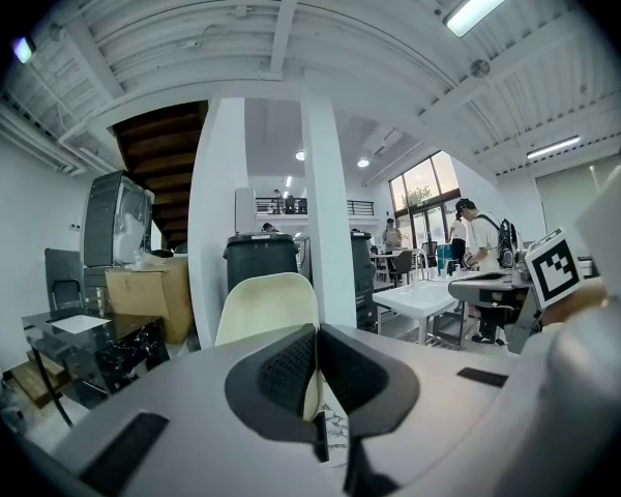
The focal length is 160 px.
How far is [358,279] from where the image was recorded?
134.5 cm

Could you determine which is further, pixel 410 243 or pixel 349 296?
pixel 410 243

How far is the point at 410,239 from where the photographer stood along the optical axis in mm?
5432

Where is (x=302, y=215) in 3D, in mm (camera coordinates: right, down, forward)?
(-293, -1224, 5766)

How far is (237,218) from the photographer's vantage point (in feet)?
6.918

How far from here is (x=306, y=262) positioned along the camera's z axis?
4.980 feet

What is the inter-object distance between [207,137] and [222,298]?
4.607ft

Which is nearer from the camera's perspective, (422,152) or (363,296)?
(363,296)

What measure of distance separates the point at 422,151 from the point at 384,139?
155.7 centimetres

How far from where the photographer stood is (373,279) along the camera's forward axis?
1.446 meters

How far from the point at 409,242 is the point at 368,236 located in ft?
17.367

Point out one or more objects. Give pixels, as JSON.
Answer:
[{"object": "cream chair", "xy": [266, 305]}]

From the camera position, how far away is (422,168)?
4.656 meters

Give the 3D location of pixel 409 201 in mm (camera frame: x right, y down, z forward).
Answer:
(3905, -1862, 5408)

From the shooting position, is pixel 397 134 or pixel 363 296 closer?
pixel 363 296

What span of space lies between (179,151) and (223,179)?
976 mm

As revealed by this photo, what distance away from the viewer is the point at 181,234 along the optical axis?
231.1 centimetres

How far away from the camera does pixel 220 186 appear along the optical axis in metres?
1.398
